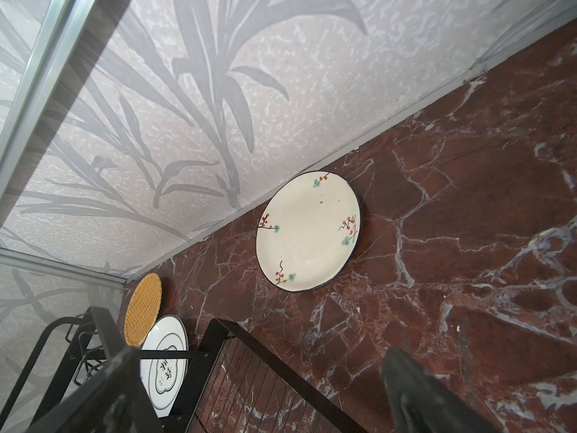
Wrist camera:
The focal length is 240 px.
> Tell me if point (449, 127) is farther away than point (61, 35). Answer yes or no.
Yes.
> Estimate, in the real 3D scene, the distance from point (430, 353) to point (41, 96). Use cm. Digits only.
55.5
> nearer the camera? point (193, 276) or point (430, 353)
point (430, 353)
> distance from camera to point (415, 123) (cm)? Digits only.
39.2
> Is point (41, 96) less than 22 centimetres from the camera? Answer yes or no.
No.
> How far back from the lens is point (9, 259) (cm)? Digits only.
59.7
